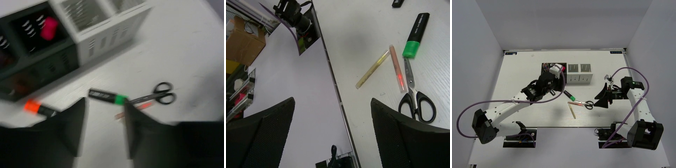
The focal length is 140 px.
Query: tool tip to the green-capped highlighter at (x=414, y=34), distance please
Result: Approximately 26.1cm
